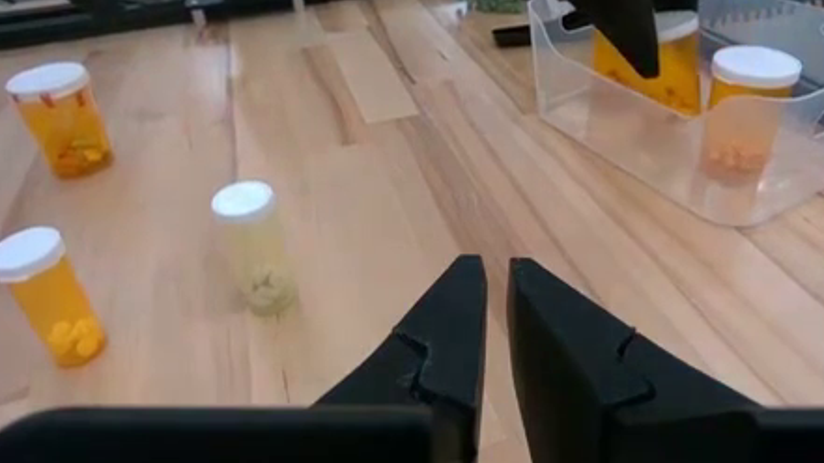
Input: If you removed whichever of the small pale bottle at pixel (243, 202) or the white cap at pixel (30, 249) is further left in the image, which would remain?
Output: the small pale bottle
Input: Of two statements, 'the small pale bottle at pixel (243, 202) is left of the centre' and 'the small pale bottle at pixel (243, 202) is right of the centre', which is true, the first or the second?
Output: the first
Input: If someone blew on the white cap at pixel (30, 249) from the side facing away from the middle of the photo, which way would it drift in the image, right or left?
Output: right
